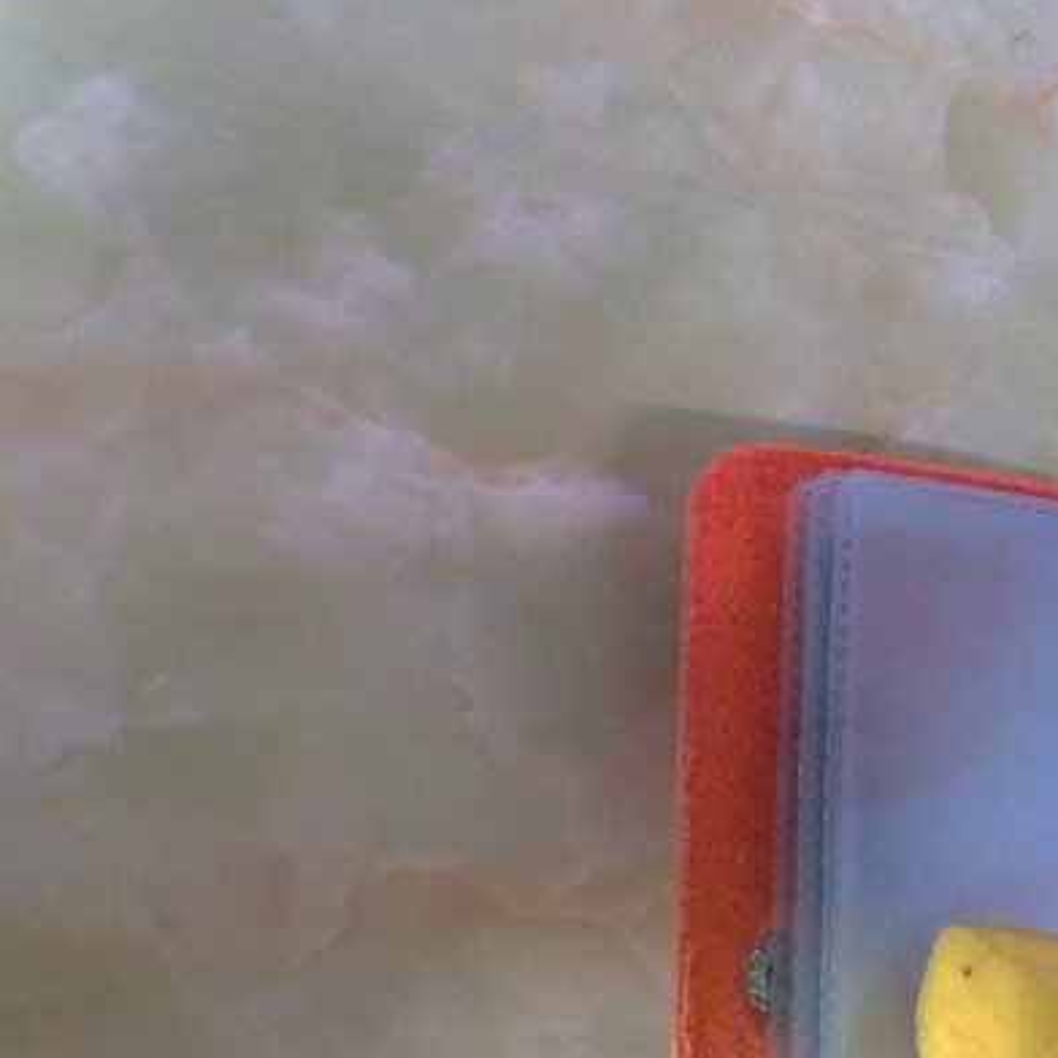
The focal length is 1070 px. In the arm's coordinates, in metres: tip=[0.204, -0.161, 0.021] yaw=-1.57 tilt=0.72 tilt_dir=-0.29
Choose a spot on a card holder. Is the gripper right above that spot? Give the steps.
Card holder: pixel (1021, 669)
Going straight down, the gripper lands at: (372, 898)
Error right in the picture ≈ 0.064 m
Error up in the picture ≈ 0.024 m
Picture right, in the arm's axes = (cos(yaw), sin(yaw)) = (cos(-1.57), sin(-1.57)) = (0.001, -1.000)
Picture up, in the arm's axes = (-sin(yaw), cos(yaw)) = (1.000, 0.001)
Move = error right × picture right + error up × picture up = 0.064 × (0.001, -1.000) + 0.024 × (1.000, 0.001) = (0.024, -0.064) m
Target = tip + move = (0.204, -0.161) + (0.024, -0.064) = (0.228, -0.225) m
Length of the move = √(0.024² + (-0.064)²) = 0.068 m
Lined up (within 0.02 m)? 0.068 ≥ 0.02, so no
